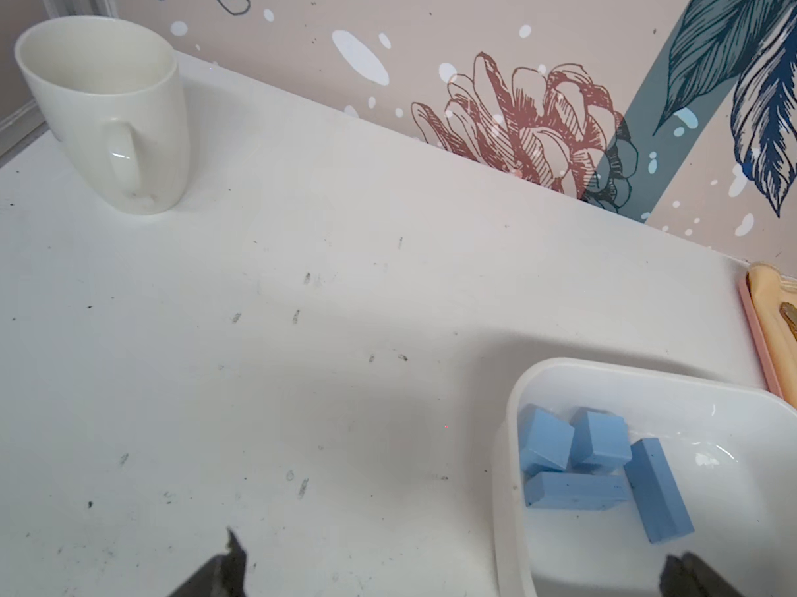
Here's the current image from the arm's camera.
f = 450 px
If the camera turned toward the blue bar block located at [661, 508] and badly overshot, from which edge of the view would the blue bar block located at [661, 508] leave, right or left? Answer: Left.
Swiping the blue cube located at [542, 431] toward the gripper: right or left, from the camera's view? Answer: Left.
To make the centring error on the blue cube located at [542, 431] worse, should the camera be rotated right or left? Answer: Left.
